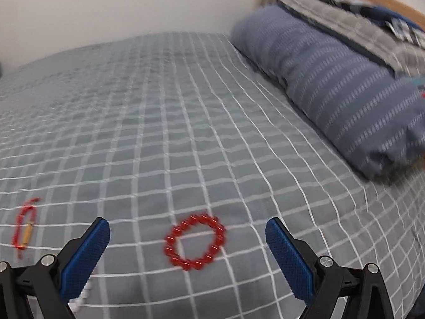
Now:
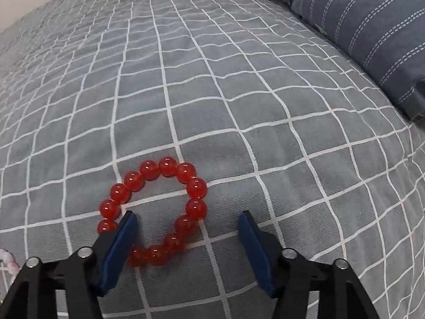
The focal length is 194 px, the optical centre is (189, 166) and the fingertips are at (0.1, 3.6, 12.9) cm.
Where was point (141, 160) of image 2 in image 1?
[189, 213]
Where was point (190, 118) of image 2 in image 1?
[216, 192]
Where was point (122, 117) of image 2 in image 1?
[173, 186]
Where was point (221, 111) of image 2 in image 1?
[233, 189]
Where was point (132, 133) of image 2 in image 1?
[182, 197]
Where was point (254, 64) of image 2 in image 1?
[254, 155]
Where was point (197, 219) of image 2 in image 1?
[220, 245]
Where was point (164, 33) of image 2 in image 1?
[192, 120]
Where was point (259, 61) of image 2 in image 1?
[257, 150]
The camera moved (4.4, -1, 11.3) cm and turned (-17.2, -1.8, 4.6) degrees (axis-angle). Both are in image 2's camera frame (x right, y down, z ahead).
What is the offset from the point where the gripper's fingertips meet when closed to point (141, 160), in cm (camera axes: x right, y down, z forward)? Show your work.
Same point in image 1: (189, 213)
Lens distortion: small
Without the rotation = (189, 213) rotated by (17.2, 1.8, -4.6) degrees = (196, 154)
Disparity in x = 196 - 141 = 55 px
Pixels from centre = 196 - 189 = 7 px
Depth = (focal length * move right - pixels from centre * move ahead) / disparity = (194 * 4.4 - 7 * 11.3) / 55 = (853.6 - 79.1) / 55 = 774.5 / 55 = 14.1 cm
Right of the camera = (x - centre x) * depth / focal length = (141 - 189) * 14.1 / 194 = -3.5 cm
Down from the camera = (y - centre y) * depth / focal length = (160 - 166) * 14.1 / 194 = -0.4 cm
From the fingertips = (right, down, depth) - fingertips = (-3.5, -0.4, 14.1) - (0.1, 3.6, 12.9) = (-3.6, -4.0, 1.2) cm
Between the fingers? no
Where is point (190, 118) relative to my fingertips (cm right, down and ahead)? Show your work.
Same point in image 1: (216, 192)
Lens distortion: small
Without the rotation = (216, 192) rotated by (17.2, 1.8, -4.6) degrees = (222, 131)
Disparity in x = 222 - 190 = 32 px
Pixels from centre = 222 - 189 = 33 px
Depth = (focal length * move right - pixels from centre * move ahead) / disparity = (194 * 4.4 - 33 * 11.3) / 32 = (853.6 - 372.9) / 32 = 480.7 / 32 = 15.0 cm
Right of the camera = (x - centre x) * depth / focal length = (190 - 189) * 15.0 / 194 = 0.1 cm
Down from the camera = (y - centre y) * depth / focal length = (118 - 166) * 15.0 / 194 = -3.7 cm
From the fingertips = (right, down, depth) - fingertips = (0.1, -3.7, 15.0) - (0.1, 3.6, 12.9) = (0.0, -7.3, 2.1) cm
Between the fingers? no
